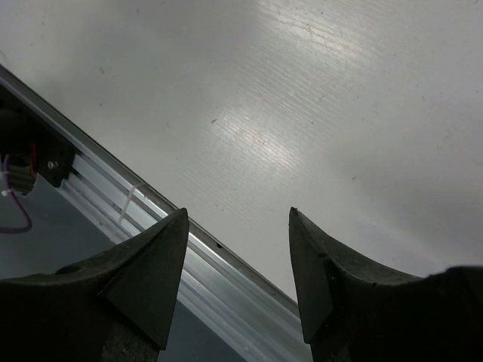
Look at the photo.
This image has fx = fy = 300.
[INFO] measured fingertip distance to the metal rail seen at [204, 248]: 19.8 cm
